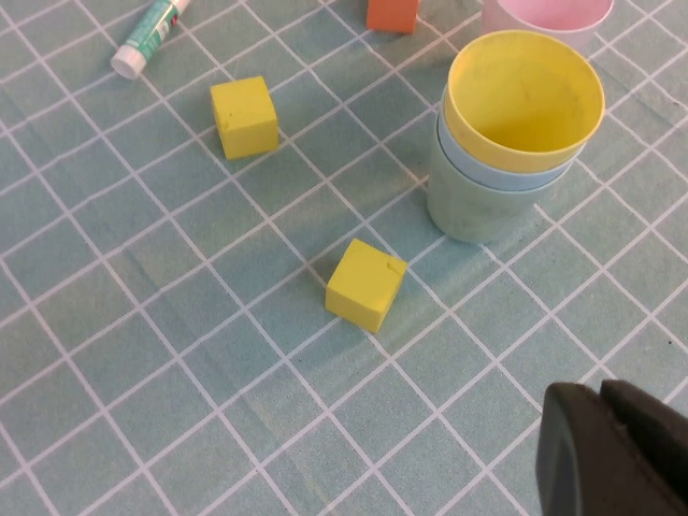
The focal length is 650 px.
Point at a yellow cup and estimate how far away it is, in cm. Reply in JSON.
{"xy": [524, 101], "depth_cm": 36.4}
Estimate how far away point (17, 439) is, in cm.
36.0
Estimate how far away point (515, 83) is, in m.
0.36
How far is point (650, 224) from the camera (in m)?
0.43
